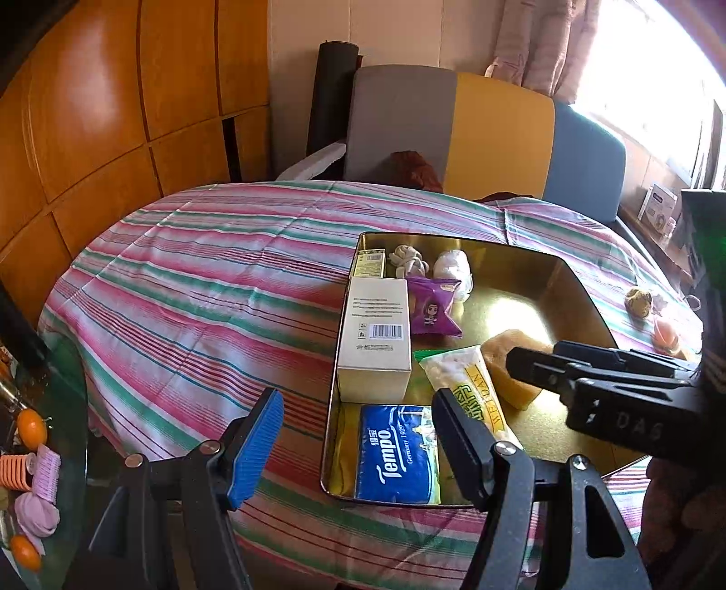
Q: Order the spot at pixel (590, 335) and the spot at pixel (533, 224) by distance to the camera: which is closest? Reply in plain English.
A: Measured from the camera, the closer of the spot at pixel (590, 335) and the spot at pixel (533, 224) is the spot at pixel (590, 335).
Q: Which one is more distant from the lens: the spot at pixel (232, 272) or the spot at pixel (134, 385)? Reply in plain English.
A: Between the spot at pixel (232, 272) and the spot at pixel (134, 385), the more distant from the lens is the spot at pixel (232, 272).
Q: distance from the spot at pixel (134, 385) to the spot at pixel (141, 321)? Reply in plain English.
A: Measured in 3D, the distance from the spot at pixel (134, 385) to the spot at pixel (141, 321) is 10.1 cm.
